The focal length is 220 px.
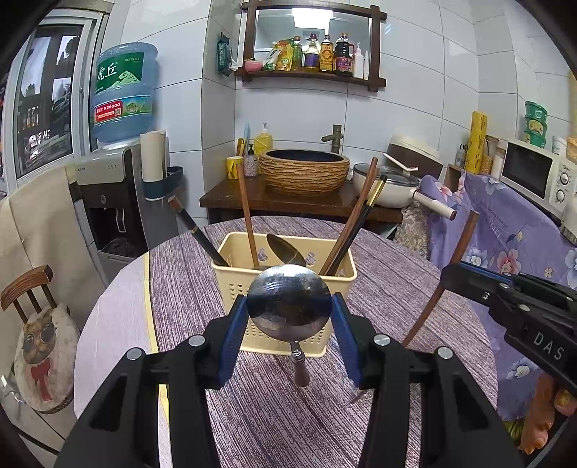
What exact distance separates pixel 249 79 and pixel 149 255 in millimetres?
993

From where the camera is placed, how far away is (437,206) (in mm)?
627

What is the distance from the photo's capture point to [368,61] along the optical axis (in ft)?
2.581

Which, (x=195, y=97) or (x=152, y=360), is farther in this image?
(x=195, y=97)

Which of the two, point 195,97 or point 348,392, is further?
point 195,97

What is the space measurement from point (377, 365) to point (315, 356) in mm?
243

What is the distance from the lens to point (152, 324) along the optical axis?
0.953 feet

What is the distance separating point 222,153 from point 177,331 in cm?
88.5

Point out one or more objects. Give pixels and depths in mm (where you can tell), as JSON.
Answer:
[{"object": "cat cushion", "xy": [40, 345]}, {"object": "metal spoon", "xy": [289, 304], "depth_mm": 110}, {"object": "basin", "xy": [305, 173], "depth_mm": 752}, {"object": "yellow plastic utensil basket", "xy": [230, 280], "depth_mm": 212}, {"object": "water dispenser", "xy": [118, 188]}, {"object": "purple striped cloth", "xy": [274, 414], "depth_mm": 202}]

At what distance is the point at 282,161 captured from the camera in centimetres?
74.8

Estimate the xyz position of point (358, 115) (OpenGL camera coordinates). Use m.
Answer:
(0.361, 0.667, -0.980)

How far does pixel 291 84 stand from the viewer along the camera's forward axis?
92.7cm

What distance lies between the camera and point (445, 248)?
67.8 centimetres

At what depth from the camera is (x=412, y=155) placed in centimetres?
82.9

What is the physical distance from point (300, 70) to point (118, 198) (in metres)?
0.959

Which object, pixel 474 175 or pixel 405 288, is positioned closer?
pixel 405 288

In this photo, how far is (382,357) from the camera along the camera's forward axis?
0.065 m

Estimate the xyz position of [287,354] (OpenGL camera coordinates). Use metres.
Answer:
(-0.002, -0.156, -0.280)
